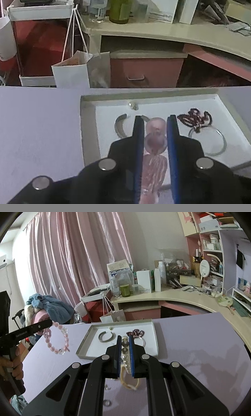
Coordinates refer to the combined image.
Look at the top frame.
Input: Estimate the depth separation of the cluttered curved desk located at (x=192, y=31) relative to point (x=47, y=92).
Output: 33.4 cm
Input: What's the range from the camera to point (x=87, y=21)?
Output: 68.4 cm
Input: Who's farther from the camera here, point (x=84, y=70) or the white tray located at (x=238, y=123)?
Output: point (x=84, y=70)
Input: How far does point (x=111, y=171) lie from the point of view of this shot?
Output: 8.0 cm
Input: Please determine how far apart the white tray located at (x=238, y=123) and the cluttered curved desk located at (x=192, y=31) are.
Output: 47.9 cm
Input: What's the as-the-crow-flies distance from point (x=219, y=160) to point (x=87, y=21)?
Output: 58.2 cm
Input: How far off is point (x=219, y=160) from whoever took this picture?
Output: 34.3 cm
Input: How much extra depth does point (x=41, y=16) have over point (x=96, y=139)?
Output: 20.7 cm
